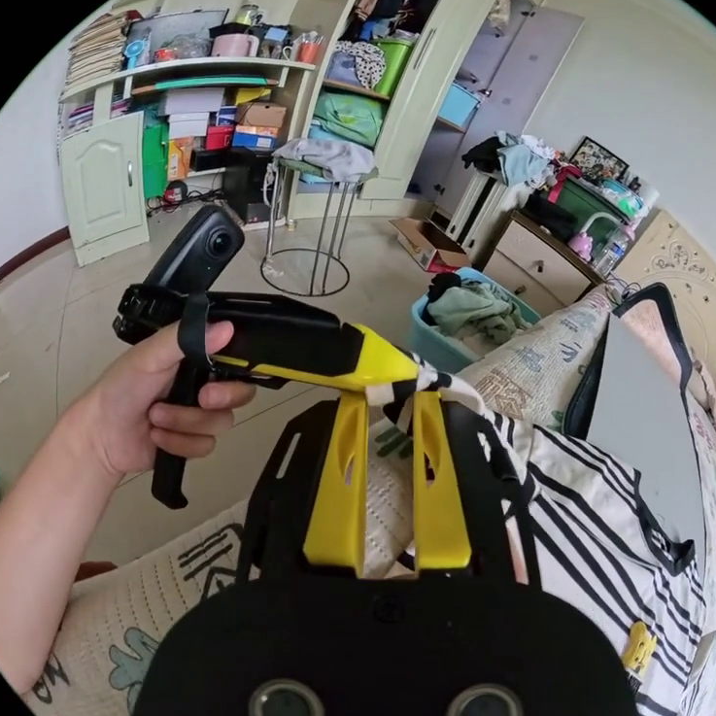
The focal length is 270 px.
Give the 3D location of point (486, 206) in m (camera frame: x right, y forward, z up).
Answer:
(0.760, 1.457, 0.967)

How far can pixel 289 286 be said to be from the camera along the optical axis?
1229 millimetres

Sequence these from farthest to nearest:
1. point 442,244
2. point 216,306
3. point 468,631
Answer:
point 442,244 > point 216,306 > point 468,631

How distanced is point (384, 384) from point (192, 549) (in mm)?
193

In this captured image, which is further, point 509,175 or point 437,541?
point 509,175

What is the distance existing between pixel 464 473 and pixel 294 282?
4.236 ft

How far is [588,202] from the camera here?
1081 mm

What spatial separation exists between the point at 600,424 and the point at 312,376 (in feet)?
1.400

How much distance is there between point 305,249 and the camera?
1494 millimetres

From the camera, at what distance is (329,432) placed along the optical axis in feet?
0.300

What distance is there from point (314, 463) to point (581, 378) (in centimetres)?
51.9

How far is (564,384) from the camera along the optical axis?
37.8 cm

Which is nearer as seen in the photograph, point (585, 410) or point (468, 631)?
point (468, 631)

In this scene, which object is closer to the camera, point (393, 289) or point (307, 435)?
point (307, 435)

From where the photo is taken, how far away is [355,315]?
1.184 metres

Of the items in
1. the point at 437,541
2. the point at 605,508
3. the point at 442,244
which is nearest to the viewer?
the point at 437,541

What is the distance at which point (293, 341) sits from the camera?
0.115 m

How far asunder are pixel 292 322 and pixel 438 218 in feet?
9.167

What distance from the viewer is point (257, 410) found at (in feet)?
2.558

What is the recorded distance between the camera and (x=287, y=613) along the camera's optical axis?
38mm

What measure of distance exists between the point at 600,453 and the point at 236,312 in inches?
15.79

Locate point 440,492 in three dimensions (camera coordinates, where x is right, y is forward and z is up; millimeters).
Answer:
(23, 67, -37)

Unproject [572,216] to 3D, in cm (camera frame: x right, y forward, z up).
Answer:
(117.8, 115.2, 86.3)
